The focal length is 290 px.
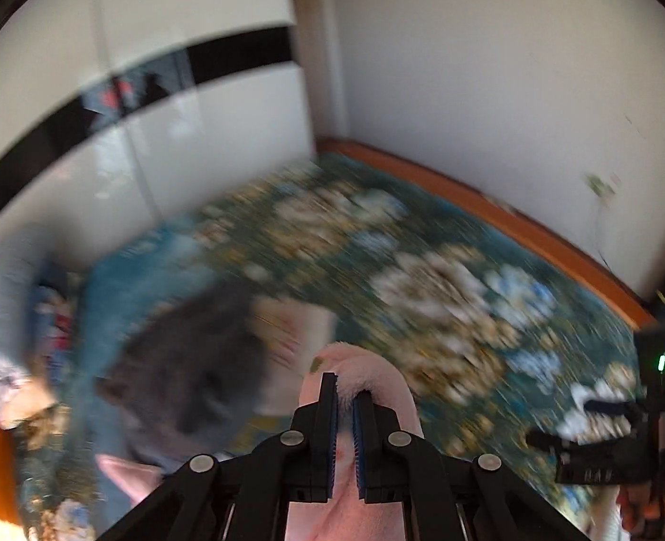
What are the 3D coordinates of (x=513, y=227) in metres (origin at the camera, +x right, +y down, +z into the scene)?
(0.658, -0.175, 0.911)

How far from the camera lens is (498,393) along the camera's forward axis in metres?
0.494

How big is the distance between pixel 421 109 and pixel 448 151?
42.1 centimetres

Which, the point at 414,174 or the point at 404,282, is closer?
the point at 404,282

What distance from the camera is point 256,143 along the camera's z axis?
1545 mm

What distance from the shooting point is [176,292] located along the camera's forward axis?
86.1 cm

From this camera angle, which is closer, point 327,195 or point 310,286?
point 310,286

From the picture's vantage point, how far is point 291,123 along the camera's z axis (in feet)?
5.233

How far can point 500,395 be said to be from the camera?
49.0 centimetres

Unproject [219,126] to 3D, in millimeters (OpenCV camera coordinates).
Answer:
(-610, -794, 1359)

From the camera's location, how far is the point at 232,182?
5.219ft

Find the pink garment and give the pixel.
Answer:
(360, 507)

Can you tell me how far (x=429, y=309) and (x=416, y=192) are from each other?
0.626 metres

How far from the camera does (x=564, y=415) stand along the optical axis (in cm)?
41.2

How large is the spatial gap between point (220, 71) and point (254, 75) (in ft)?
0.631

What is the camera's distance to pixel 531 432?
41.0 cm

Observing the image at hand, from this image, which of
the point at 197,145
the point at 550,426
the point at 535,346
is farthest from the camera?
the point at 197,145

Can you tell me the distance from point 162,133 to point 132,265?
2.275 feet
